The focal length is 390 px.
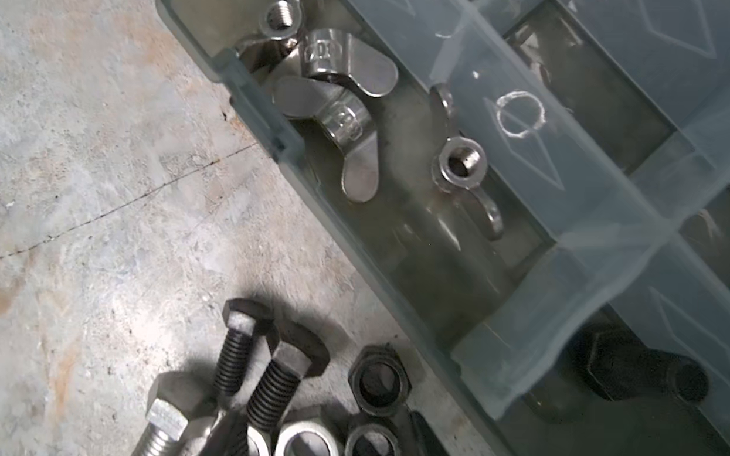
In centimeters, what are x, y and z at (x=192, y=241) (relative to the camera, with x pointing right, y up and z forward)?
(-7.3, -0.5, 16.0)

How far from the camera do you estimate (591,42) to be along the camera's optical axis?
169 mm

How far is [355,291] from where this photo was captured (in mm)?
161

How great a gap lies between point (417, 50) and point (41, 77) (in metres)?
0.168

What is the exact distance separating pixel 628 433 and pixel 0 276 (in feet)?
0.838

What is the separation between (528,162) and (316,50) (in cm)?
8.4

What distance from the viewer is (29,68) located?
0.162 metres

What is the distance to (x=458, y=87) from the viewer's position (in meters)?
0.139

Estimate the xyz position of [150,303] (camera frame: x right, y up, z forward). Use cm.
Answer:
(-9.0, -3.0, 15.7)

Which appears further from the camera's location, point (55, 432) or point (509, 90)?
point (55, 432)

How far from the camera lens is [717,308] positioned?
0.110 metres

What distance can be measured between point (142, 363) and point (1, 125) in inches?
4.75

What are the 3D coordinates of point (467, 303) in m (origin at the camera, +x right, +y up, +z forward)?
(0.038, -0.026, 0.159)

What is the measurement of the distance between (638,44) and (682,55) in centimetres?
1.5

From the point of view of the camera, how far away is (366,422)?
0.147 m

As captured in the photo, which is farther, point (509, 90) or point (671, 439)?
point (671, 439)

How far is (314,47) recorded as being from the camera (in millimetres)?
147

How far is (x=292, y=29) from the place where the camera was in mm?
148

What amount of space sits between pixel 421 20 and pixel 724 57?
0.305ft

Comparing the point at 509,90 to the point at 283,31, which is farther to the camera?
the point at 283,31

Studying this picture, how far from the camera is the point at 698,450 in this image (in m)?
0.160
